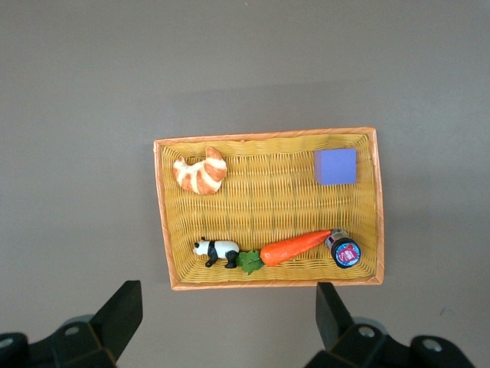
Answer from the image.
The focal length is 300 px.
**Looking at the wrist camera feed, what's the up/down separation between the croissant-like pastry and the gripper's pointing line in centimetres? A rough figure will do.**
up 5

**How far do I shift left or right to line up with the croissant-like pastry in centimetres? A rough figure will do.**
left 7

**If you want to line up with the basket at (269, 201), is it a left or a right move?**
right

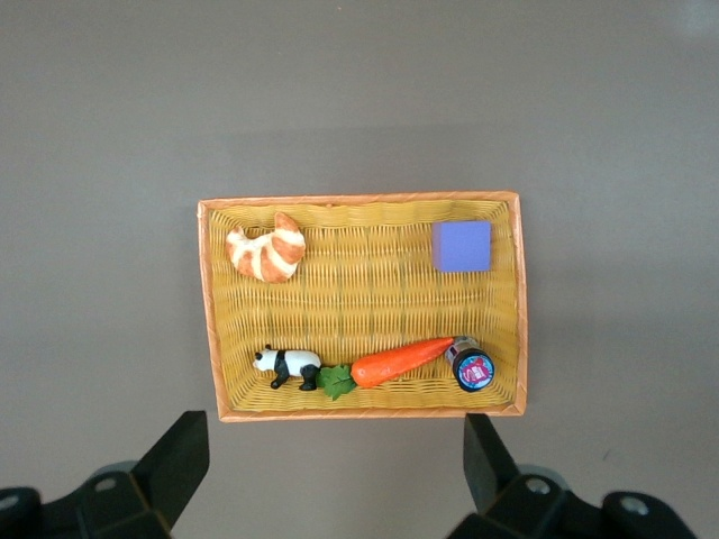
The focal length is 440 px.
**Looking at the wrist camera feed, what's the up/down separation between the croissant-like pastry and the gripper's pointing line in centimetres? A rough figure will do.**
up 5

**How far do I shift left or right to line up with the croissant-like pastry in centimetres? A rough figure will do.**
left 11

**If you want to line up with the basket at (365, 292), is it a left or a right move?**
right

